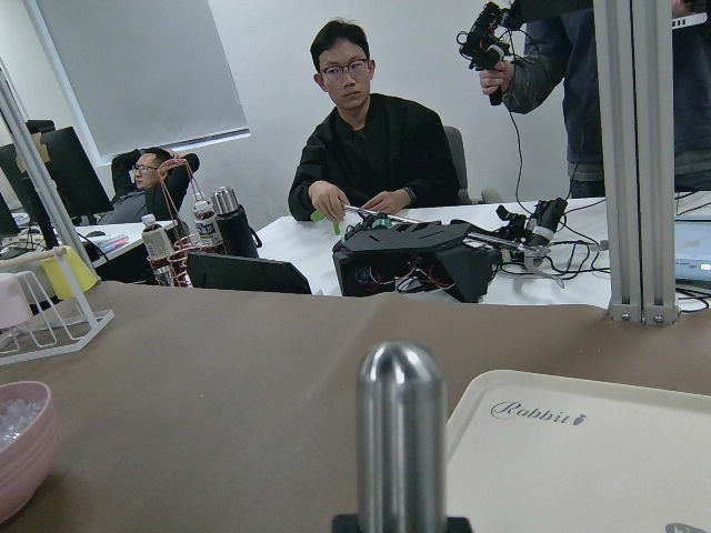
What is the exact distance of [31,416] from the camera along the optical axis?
0.597m

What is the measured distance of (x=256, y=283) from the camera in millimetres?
1019

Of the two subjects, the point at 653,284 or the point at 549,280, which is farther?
the point at 549,280

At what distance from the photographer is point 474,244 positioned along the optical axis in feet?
3.496

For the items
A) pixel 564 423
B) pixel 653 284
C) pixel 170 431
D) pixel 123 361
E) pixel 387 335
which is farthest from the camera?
pixel 123 361

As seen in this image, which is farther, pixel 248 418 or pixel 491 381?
pixel 248 418

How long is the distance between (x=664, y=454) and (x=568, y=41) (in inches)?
53.81

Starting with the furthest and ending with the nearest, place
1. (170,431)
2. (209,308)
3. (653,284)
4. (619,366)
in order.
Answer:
(209,308)
(170,431)
(653,284)
(619,366)

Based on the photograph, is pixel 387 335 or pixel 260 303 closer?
pixel 387 335

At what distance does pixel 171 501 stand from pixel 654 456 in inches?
17.74

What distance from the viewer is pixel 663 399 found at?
1.551ft

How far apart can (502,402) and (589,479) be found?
0.121m

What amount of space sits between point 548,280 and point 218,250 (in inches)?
31.73

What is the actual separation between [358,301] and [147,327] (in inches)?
16.14

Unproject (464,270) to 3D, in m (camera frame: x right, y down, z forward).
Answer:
(0.189, 0.010, 0.898)

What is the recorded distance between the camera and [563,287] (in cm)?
86.5

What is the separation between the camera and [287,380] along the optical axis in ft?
2.189

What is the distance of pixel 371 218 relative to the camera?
1.224 meters

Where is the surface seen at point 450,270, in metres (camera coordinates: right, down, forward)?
(0.162, 0.010, 0.891)

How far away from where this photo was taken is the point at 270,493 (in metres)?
0.494

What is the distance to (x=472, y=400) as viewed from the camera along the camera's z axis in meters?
0.536

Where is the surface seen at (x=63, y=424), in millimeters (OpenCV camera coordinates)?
(-402, 220, 704)

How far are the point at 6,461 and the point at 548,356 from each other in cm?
57.5
